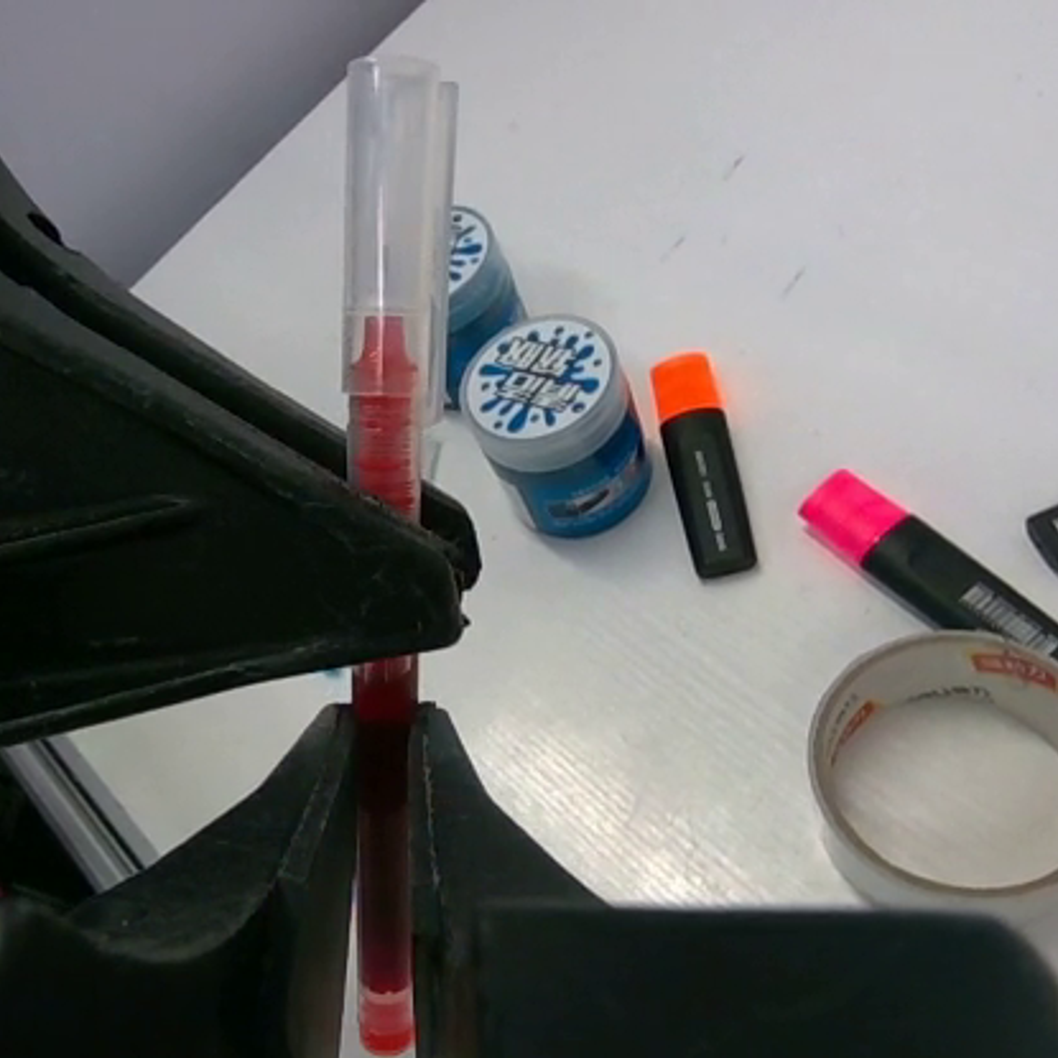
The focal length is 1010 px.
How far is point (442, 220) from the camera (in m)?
0.124
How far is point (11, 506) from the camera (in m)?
0.126
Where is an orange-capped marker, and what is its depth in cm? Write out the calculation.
Pixel: (697, 444)
Endpoints: (670, 473), (734, 457)
Span in pixels = √((734 − 670)² + (473 − 457)²) = 66 px
Actual span ≈ 2.6 cm
Distance = focal length × actual span ÷ span in pixels = 1010 × 2.6 ÷ 66 = 39.8 cm
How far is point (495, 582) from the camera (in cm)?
43.4
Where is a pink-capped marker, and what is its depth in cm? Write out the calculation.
Pixel: (862, 523)
Endpoints: (915, 614), (961, 552)
Span in pixels = √((961 − 915)² + (614 − 552)²) = 77 px
Actual span ≈ 2.6 cm
Distance = focal length × actual span ÷ span in pixels = 1010 × 2.6 ÷ 77 = 34.1 cm
